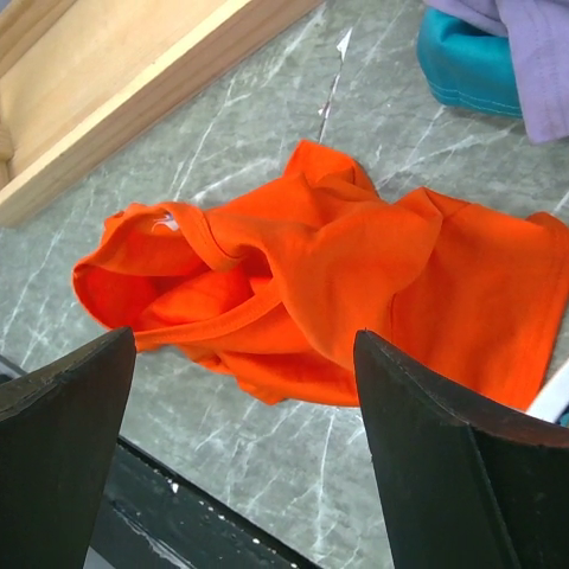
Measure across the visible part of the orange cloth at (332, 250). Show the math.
Real size ≈ 18.7 cm
Edges: (288, 397), (358, 167)
Size in the image = √((358 − 288)² + (397 − 167)²) = 240 px
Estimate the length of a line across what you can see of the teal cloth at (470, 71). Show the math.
Real size ≈ 4.8 cm
Edges: (463, 107), (478, 30)
Size in the image = √((478 − 463)² + (107 − 30)²) = 78 px
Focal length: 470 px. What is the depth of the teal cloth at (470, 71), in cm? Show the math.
Distance from the camera = focal length × real size / size in the image = 470 × 4.8 / 78 = 28.9 cm
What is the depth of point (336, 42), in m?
0.393
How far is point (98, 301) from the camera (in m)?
0.339
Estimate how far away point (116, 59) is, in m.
0.527
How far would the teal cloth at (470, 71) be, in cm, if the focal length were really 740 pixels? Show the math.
Distance from the camera = focal length × real size / size in the image = 740 × 4.8 / 78 = 45.5 cm
